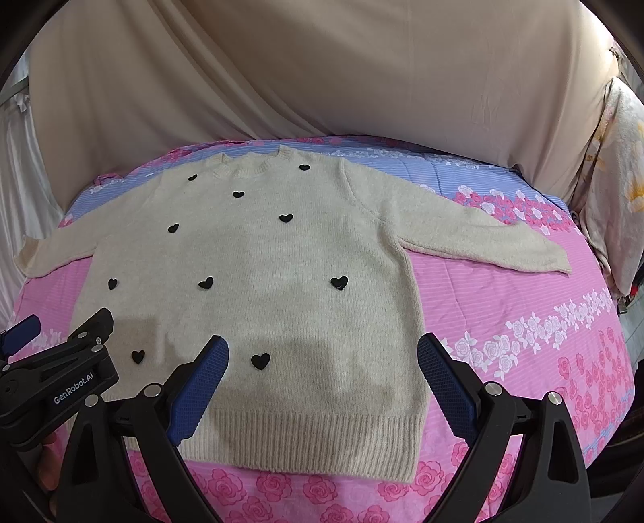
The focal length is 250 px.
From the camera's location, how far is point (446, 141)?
475 millimetres

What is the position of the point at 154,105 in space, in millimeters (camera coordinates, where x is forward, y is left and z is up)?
(376, 389, 372)

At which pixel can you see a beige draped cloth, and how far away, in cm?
[322, 81], 40.0 cm

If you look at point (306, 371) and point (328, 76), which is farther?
point (328, 76)

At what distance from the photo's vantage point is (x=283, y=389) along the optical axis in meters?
0.19

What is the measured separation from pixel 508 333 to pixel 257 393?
32.0 cm

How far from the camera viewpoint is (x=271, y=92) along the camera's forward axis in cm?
43.1

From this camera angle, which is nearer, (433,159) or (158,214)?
(158,214)

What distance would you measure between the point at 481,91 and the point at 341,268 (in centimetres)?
48.9

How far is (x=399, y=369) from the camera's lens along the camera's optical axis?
0.20 meters

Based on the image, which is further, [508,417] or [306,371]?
[306,371]

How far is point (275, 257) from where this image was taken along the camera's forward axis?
0.25 metres

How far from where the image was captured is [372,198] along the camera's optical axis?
33.3 centimetres

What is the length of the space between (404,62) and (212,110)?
16.69 inches

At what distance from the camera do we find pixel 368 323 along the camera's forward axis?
22.5 cm

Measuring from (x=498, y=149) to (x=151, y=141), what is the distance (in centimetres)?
86.5

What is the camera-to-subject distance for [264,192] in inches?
12.90

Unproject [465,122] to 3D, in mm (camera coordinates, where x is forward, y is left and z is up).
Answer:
(416, -316, 321)
